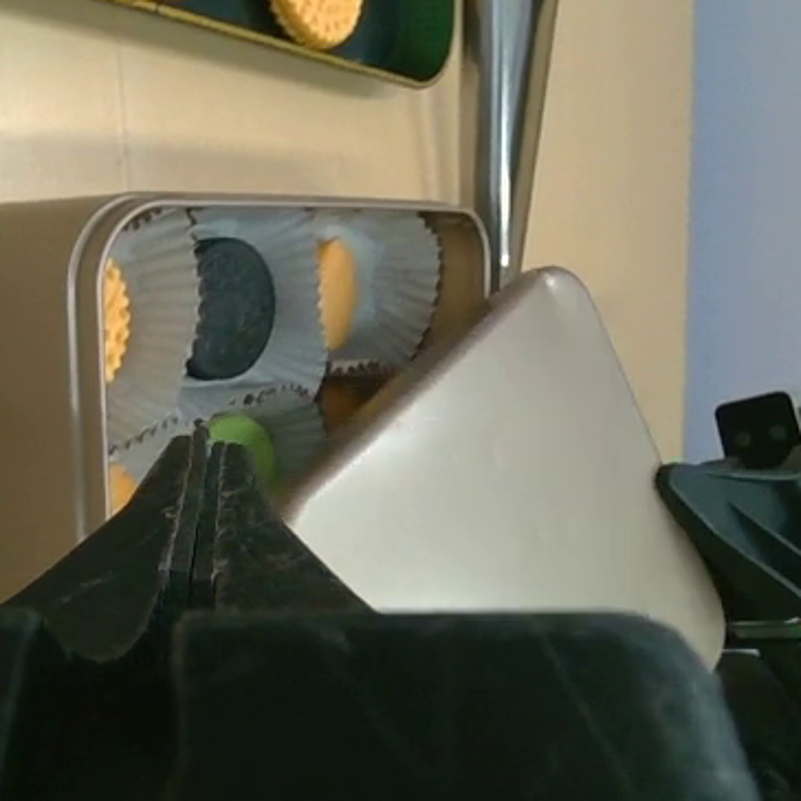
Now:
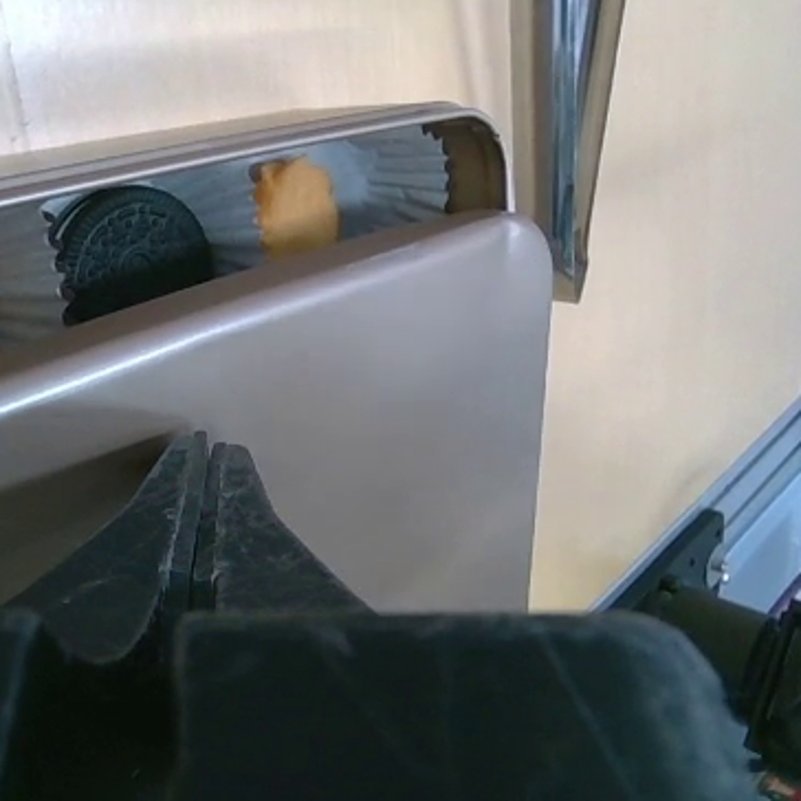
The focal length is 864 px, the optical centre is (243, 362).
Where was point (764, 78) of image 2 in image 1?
[641, 220]
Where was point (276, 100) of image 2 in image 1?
[298, 171]
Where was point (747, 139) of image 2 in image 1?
[631, 267]
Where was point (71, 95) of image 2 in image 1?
[163, 141]
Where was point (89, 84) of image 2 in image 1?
[175, 136]
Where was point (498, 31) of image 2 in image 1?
[450, 147]
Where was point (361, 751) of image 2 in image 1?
on the gripper
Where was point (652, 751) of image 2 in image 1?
on the gripper
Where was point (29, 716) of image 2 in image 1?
on the gripper
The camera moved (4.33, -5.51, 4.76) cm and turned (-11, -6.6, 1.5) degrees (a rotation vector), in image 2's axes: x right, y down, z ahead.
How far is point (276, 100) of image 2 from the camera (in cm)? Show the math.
Match in image 1: (298, 171)
Lens distortion: small
With the camera's turn undone = (298, 171) rotated by (11, 6.6, -1.5) degrees = (399, -20)
Parallax in x = 399 - 276 = 123 px
Pixels from centre = 399 - 243 = 156 px
Depth = (focal length * move right - pixels from centre * move ahead) / parallax = (864 * 4.33 - 156 * 4.76) / 123 = (3741.12 - 742.56) / 123 = 2998.56 / 123 = 24.4 cm
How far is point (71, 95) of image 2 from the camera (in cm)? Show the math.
Match in image 1: (163, 141)
Lens distortion: small
With the camera's turn undone = (163, 141) rotated by (11, 6.6, -1.5) degrees = (253, -45)
Parallax in x = 253 - 71 = 182 px
Pixels from centre = 253 - 243 = 10 px
Depth = (focal length * move right - pixels from centre * move ahead) / parallax = (864 * 4.33 - 10 * 4.76) / 182 = (3741.12 - 47.6) / 182 = 3693.52 / 182 = 20.3 cm
